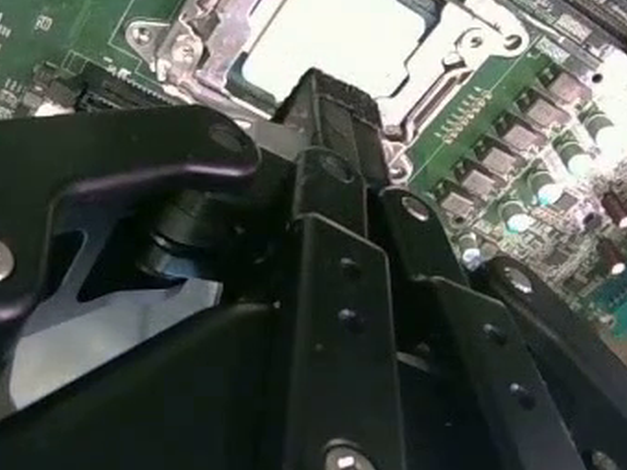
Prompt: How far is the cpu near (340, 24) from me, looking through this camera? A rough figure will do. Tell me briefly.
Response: 203 mm, roughly.

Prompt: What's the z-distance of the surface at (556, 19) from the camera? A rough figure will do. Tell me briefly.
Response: About 215 mm.

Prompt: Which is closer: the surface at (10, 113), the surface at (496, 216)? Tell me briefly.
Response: I'd say the surface at (10, 113).

